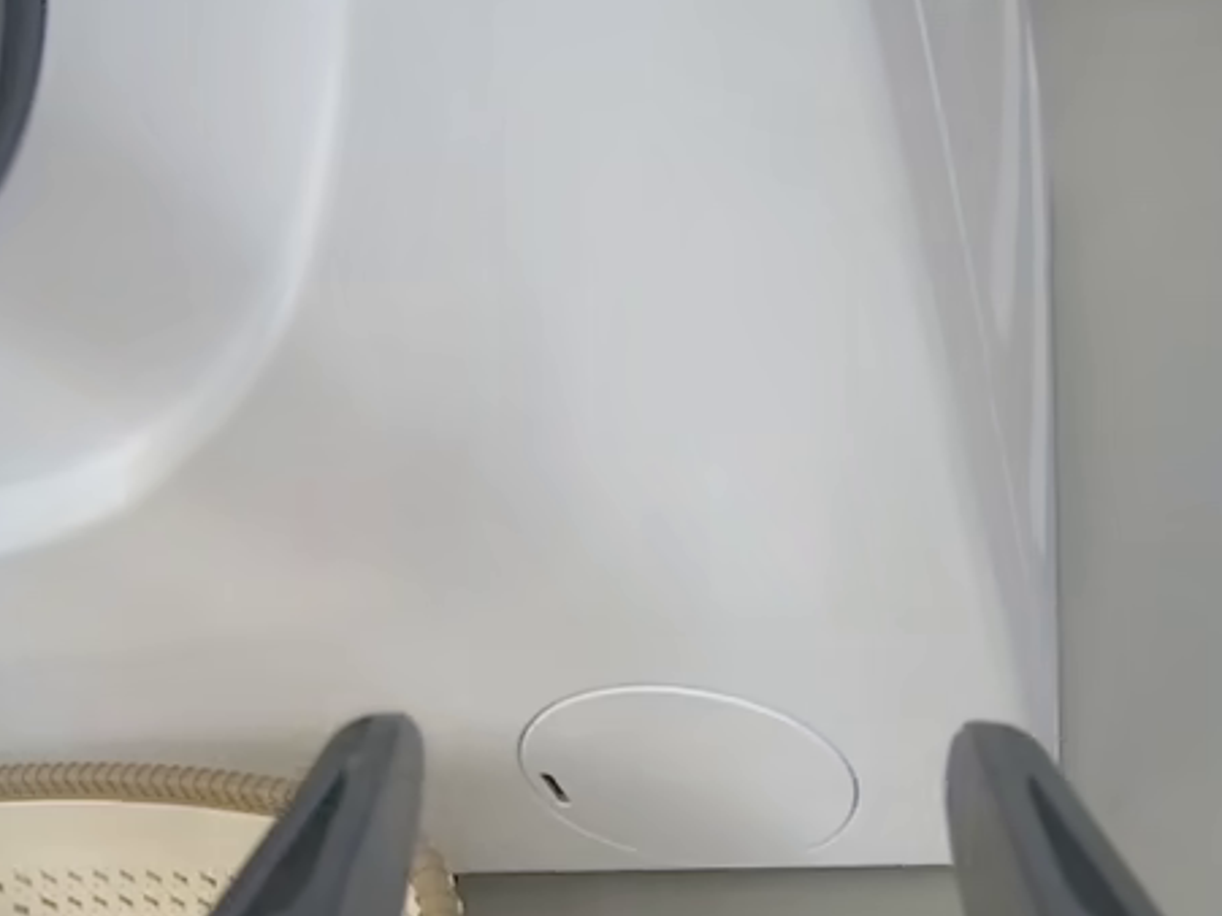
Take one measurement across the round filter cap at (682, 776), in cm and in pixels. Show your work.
Physical size ≈ 10.5 cm
Edges: (524, 776), (854, 776)
Size in the image = 854 - 524 = 330 px
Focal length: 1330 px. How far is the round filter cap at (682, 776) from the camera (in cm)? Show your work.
Depth = focal length · physical size / size in the image = 1330 · 10.5 / 330 = 42.3 cm
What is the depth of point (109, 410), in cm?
34.3
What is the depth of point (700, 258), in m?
0.256
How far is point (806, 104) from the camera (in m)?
0.227
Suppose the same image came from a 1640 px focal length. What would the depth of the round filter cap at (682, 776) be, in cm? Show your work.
Depth = focal length · physical size / size in the image = 1640 · 10.5 / 330 = 52.2 cm
